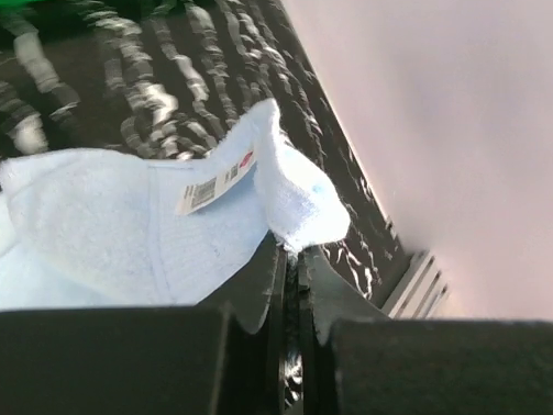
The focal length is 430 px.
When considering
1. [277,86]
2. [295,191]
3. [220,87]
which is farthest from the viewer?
[277,86]

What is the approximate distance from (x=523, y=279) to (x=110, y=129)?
61.6 centimetres

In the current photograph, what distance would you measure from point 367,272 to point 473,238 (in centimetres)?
19.5

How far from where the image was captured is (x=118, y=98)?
404 mm

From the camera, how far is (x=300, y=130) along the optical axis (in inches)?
22.30

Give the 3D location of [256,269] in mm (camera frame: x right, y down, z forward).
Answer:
(-5, 15, 106)

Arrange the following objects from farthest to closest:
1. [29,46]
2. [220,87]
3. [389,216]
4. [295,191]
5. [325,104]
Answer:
[389,216], [325,104], [220,87], [29,46], [295,191]

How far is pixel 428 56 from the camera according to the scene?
56.8 centimetres

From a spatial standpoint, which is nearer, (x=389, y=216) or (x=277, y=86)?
(x=277, y=86)

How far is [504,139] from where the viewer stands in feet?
1.841

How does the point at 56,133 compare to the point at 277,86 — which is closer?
the point at 56,133

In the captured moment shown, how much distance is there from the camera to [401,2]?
556 millimetres

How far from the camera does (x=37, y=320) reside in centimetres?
3.6

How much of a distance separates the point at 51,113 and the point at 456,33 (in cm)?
47.8

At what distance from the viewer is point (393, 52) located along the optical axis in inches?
23.36

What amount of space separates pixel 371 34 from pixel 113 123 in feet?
1.280

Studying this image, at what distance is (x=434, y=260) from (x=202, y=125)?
47.2 cm

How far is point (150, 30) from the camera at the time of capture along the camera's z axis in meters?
0.441

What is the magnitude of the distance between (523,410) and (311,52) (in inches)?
25.08

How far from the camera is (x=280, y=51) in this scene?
57.2cm

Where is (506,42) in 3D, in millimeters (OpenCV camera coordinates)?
(285, -205, 505)

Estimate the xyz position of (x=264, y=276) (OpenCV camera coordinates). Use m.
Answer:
(-0.003, 0.016, 0.101)

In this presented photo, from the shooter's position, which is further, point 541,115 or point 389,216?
point 389,216
